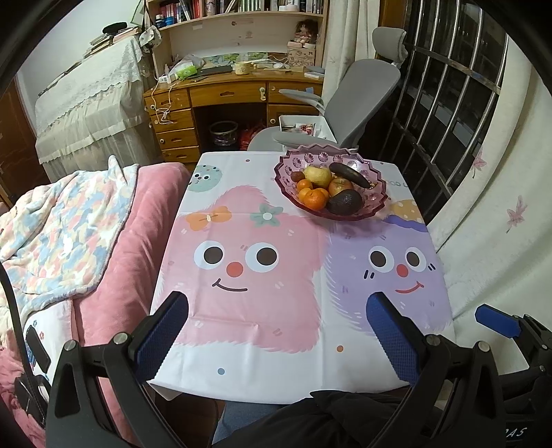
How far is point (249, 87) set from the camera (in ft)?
3.41

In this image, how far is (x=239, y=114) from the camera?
155.0 centimetres

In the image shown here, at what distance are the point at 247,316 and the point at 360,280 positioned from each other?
0.23m

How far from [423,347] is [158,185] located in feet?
2.89

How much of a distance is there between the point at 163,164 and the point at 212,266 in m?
0.65

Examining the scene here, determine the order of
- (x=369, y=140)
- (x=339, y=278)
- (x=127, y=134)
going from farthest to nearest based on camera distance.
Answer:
1. (x=127, y=134)
2. (x=369, y=140)
3. (x=339, y=278)

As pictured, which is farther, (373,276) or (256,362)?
(373,276)

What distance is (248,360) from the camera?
0.32m

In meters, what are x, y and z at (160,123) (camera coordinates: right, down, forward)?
(-0.800, -0.770, 1.180)

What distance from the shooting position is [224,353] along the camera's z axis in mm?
323

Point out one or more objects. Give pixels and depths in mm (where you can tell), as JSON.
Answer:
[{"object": "table", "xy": [262, 310], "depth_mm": 370}, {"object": "barred window", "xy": [449, 114]}, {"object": "blackened banana", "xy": [348, 174], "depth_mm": 463}, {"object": "dark avocado", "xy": [345, 202], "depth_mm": 429}, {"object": "pink glass fruit bowl", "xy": [374, 203]}, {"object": "grey office chair", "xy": [362, 100], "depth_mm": 636}]

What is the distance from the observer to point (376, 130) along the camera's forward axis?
3.067 feet

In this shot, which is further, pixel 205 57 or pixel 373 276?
pixel 205 57

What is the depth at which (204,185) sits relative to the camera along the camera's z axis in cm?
55.0

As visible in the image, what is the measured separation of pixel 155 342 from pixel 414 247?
54.9cm

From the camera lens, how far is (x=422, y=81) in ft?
1.64

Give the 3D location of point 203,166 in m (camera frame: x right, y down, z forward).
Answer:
(-0.216, -0.204, 0.598)

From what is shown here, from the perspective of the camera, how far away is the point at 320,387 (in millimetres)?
288
